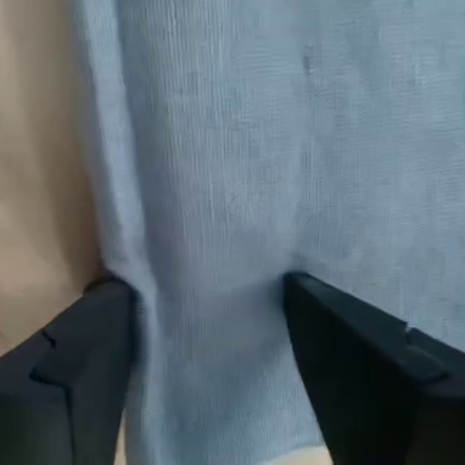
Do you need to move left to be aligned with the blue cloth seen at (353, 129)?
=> no
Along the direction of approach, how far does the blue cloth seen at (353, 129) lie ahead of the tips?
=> 0.6 cm
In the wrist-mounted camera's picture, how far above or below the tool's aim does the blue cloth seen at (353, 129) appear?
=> up by 3.6 cm
